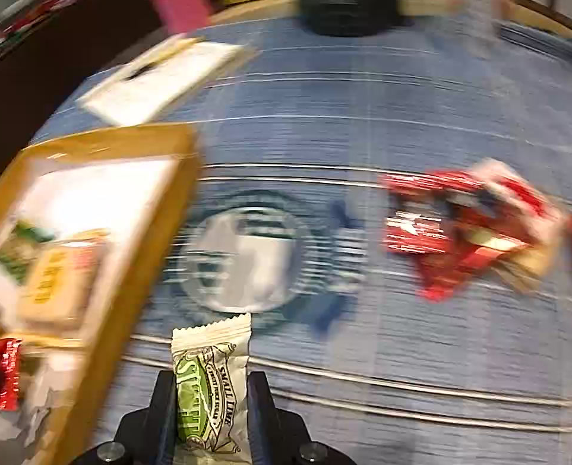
From where the camera stands, is point (32,256) or point (274,81) closer? Point (32,256)
Depth estimate for point (373,229), please. (Unit: millimeters) Around 242 mm
Compare the depth of point (106,67) and point (435,285); which is closer to the camera? Point (435,285)
What's the camera's distance to point (413,231) in millimeters? Around 223 mm
Distance of point (326,294) from the lens in millimeters? Around 219 mm
